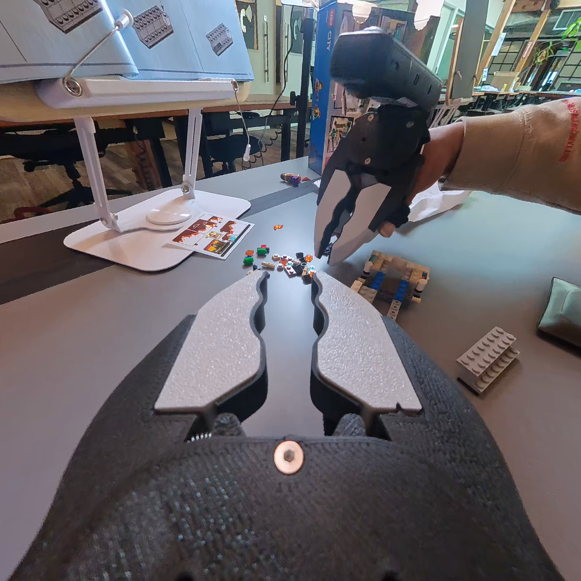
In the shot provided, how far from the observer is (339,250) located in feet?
0.824

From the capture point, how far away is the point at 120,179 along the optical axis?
255.1 centimetres

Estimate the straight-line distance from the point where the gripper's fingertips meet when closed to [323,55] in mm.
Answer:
529

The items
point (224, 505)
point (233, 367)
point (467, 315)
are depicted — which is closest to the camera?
point (224, 505)

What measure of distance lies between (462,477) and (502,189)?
0.322 meters

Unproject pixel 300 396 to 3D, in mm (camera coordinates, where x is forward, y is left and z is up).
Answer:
(176, -7, -76)

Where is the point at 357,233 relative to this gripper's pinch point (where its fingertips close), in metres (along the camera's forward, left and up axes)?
(0.094, -0.066, 0.047)

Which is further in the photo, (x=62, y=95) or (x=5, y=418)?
(x=62, y=95)

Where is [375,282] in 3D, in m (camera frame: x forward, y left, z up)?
(0.248, -0.087, 0.008)

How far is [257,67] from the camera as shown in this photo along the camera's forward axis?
13.089 feet

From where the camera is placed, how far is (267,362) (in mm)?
196

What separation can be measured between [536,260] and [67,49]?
525mm

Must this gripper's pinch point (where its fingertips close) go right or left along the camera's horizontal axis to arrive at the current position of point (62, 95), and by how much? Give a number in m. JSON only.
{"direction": "left", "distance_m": 0.166}

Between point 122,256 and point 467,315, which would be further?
point 122,256

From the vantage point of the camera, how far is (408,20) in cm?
43.7

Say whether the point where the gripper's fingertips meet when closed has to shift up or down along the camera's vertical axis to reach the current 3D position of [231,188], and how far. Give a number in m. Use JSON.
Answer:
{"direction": "up", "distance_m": 0.191}

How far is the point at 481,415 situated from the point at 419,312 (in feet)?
0.324

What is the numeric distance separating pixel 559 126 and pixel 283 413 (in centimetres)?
34.1

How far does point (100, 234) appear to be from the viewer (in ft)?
1.052

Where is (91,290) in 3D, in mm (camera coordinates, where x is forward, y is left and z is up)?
(249, 203, 0)

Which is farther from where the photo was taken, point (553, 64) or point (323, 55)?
point (553, 64)

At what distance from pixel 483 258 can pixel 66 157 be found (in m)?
2.184

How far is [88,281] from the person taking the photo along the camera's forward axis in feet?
0.845

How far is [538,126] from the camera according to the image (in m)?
0.224

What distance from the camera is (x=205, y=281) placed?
26.6 centimetres

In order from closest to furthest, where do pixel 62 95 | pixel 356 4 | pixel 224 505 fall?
pixel 224 505
pixel 62 95
pixel 356 4

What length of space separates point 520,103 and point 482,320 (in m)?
7.487
